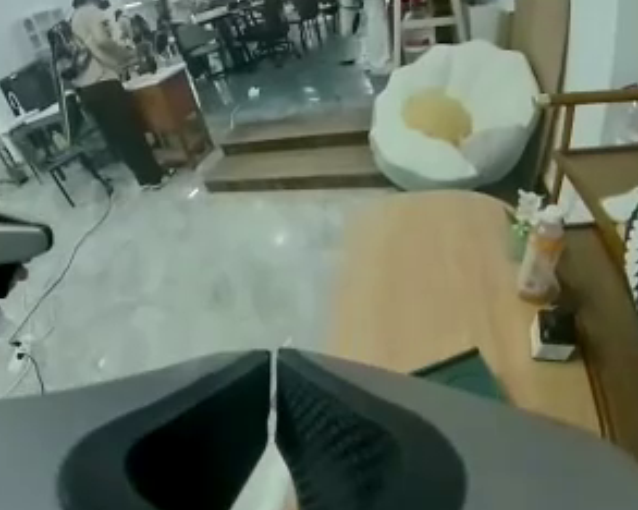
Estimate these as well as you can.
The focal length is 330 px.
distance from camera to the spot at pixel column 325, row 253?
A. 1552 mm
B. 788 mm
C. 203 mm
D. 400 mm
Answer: A.
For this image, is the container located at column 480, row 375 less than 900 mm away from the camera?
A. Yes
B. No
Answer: A.
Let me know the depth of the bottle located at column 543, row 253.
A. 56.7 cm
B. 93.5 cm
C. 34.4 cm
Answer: A.
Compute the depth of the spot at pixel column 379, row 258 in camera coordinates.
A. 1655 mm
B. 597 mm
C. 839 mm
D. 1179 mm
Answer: C.
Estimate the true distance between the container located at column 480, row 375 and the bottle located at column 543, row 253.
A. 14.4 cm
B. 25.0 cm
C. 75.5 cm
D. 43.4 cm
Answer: B.
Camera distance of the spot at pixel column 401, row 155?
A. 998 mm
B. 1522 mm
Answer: B.
